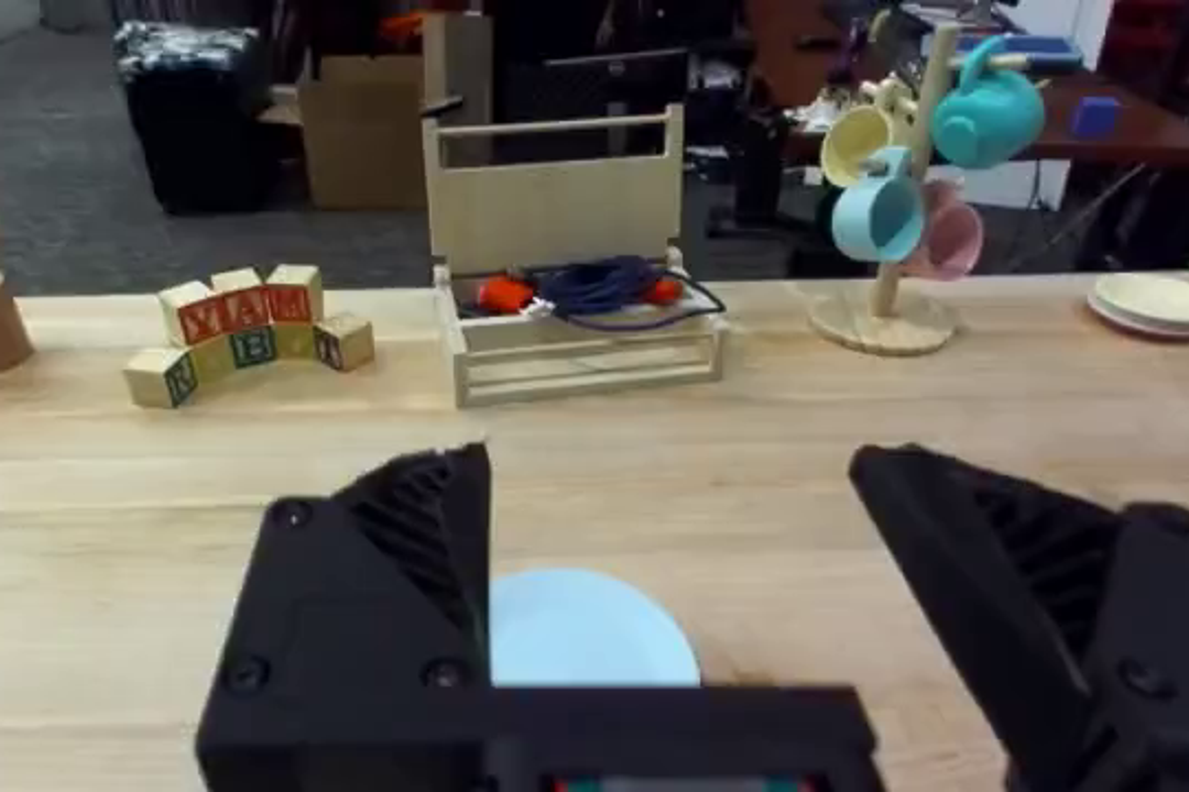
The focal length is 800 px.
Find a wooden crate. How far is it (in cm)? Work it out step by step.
Position in the image: (533, 212)
Opposite edges: (436, 265), (675, 239)
Size in pixels = √((675 - 436)² + (265 - 239)²) = 240 px
Real size ≈ 17.9 cm
Depth = focal length × real size / size in pixels = 800 × 17.9 / 240 = 59.7 cm
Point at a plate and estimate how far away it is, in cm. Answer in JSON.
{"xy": [582, 634], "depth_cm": 36.6}
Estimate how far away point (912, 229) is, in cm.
54.1
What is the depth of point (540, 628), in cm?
36.9
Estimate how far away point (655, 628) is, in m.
0.36
